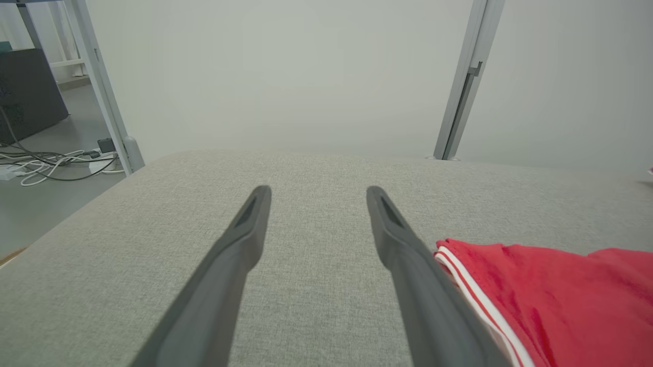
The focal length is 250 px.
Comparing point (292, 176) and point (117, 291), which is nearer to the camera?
point (117, 291)

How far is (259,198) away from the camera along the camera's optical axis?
0.094 metres

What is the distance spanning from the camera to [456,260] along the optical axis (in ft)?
0.669

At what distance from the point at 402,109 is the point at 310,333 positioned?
0.645 m

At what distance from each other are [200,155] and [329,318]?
1.283 feet

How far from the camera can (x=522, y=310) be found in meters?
0.166

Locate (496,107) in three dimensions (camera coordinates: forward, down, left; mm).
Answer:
(675, -184, -464)

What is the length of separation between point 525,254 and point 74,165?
172.6cm

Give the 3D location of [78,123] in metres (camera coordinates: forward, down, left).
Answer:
(1.638, -0.347, 1.696)

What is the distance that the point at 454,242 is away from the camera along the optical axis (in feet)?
0.750

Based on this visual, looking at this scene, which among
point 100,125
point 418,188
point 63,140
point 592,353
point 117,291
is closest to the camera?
point 592,353

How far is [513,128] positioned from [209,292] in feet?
2.829

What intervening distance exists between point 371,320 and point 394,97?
24.33 inches

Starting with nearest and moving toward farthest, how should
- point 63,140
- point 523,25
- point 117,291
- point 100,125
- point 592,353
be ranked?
1. point 592,353
2. point 117,291
3. point 523,25
4. point 63,140
5. point 100,125

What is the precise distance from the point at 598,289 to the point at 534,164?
2.365 feet

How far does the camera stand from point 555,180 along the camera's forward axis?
15.46 inches

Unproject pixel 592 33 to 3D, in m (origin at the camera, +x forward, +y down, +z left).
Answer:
(0.559, -0.336, -0.634)

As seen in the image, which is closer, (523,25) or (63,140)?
(523,25)

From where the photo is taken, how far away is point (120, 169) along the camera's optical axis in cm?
113.0

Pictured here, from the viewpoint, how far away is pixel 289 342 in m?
0.172

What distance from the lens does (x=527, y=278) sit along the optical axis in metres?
0.190

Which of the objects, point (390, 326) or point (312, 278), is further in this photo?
point (312, 278)

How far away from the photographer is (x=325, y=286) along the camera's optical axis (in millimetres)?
209
